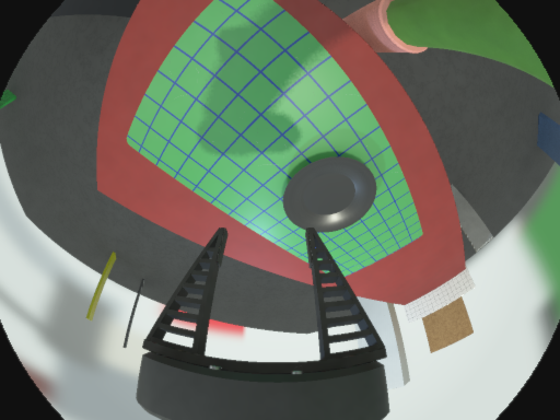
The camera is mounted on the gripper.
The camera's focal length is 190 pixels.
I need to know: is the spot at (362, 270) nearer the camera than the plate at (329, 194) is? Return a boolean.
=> False
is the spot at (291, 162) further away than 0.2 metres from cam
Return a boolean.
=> True
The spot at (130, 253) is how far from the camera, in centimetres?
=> 183.1 centimetres
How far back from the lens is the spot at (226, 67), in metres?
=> 0.178 metres
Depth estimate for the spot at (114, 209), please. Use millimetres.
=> 1315 millimetres
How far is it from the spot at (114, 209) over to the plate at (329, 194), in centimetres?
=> 197.0 centimetres
